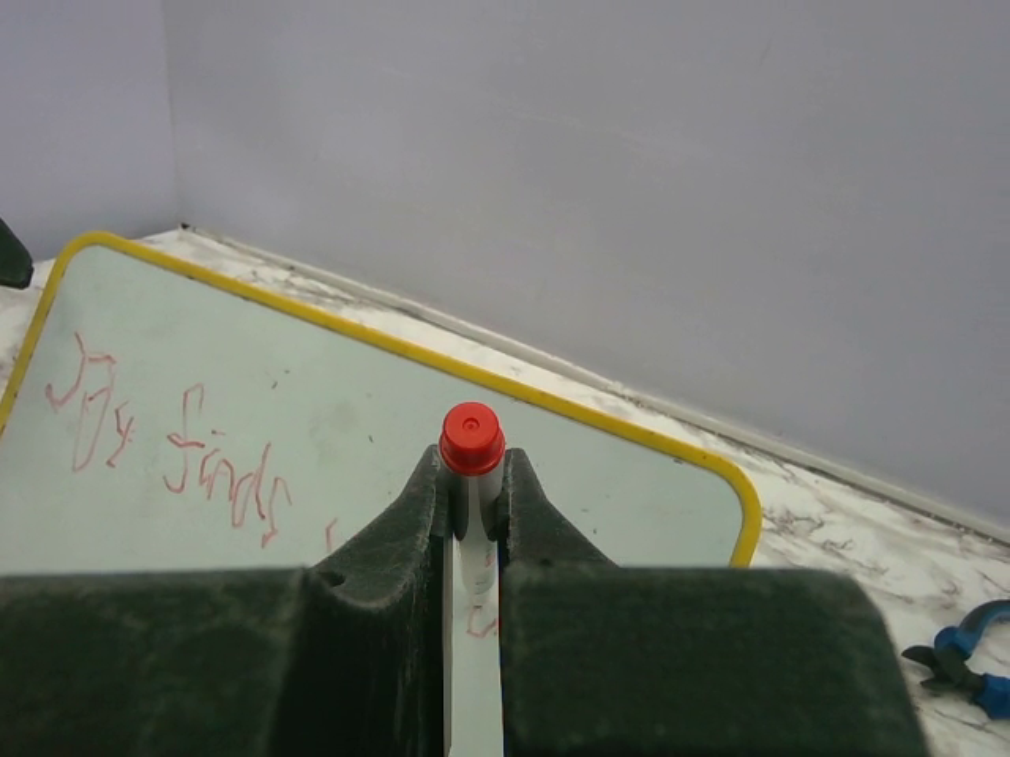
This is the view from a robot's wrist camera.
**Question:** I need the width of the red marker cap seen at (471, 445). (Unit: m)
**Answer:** roughly 0.010 m

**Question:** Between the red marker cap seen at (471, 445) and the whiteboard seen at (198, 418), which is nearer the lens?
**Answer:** the red marker cap

